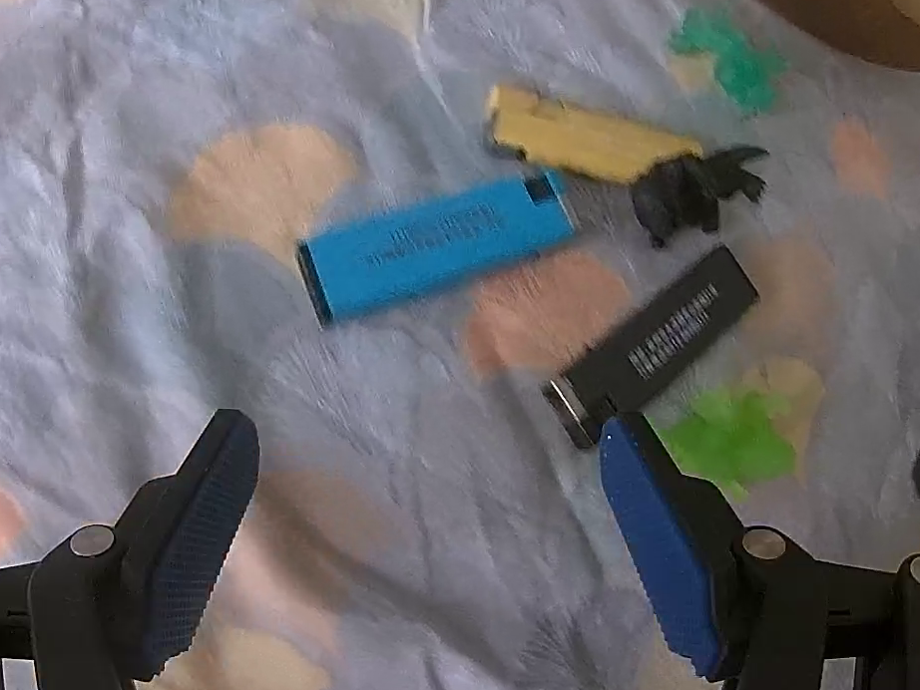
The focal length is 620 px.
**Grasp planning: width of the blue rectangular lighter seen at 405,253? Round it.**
Maybe 1 in.

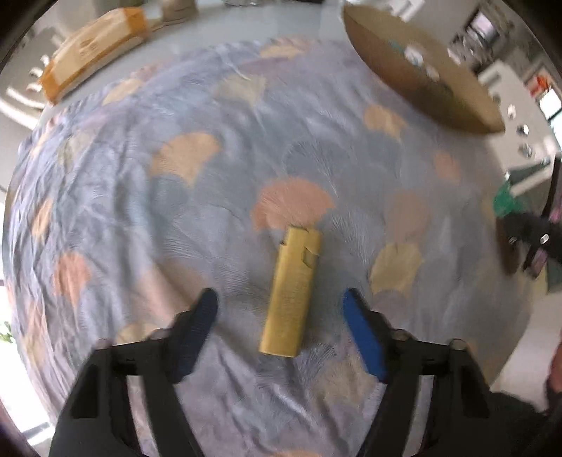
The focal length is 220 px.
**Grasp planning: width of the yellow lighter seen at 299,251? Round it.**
Maybe 1 in.

